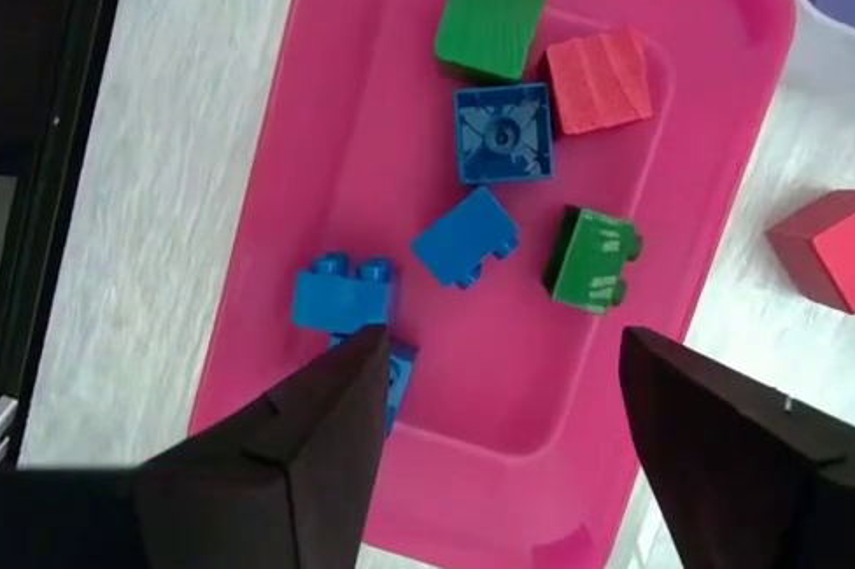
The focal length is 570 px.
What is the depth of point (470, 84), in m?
0.21
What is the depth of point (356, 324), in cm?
20.2
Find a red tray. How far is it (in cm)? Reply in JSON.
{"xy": [330, 167], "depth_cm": 21.5}
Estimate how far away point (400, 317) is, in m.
0.23
